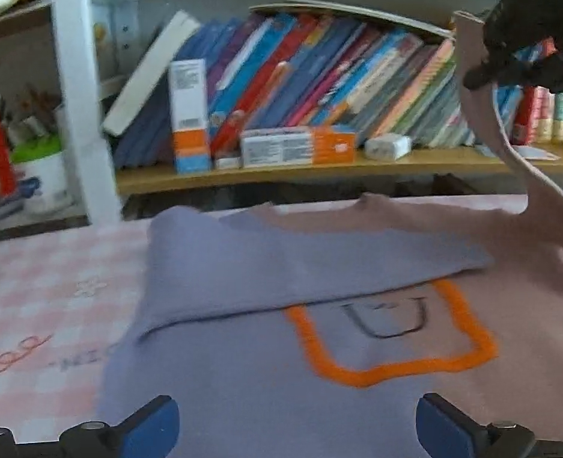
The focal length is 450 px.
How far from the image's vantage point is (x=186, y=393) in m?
0.258

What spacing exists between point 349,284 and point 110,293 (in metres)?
0.214

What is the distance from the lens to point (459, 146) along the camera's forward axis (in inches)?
25.77

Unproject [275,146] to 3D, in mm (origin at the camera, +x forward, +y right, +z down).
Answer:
(564, -8, -105)

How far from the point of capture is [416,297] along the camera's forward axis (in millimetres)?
344

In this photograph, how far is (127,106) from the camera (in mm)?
483

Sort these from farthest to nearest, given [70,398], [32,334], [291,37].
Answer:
[291,37] > [32,334] > [70,398]

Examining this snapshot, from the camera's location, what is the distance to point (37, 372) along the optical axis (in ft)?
0.950

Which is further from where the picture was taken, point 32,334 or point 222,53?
point 222,53

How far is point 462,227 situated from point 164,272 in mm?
309

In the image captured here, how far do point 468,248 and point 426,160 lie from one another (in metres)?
0.227

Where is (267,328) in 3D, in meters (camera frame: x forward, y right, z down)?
(0.317, -0.011, 0.071)

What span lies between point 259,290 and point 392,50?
417 mm

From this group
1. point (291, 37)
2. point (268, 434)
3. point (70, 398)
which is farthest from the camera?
point (291, 37)

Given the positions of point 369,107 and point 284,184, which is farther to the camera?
point 284,184

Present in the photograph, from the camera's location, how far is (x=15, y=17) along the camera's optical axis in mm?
493

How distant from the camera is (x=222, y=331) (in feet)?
1.035

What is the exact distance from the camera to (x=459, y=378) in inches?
10.13

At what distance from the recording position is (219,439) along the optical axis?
22.1cm

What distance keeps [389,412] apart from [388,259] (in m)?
0.180

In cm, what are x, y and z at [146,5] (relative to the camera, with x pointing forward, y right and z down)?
(69.2, -23.4, -39.5)

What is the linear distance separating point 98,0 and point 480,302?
24.33 inches

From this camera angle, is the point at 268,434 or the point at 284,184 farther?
the point at 284,184
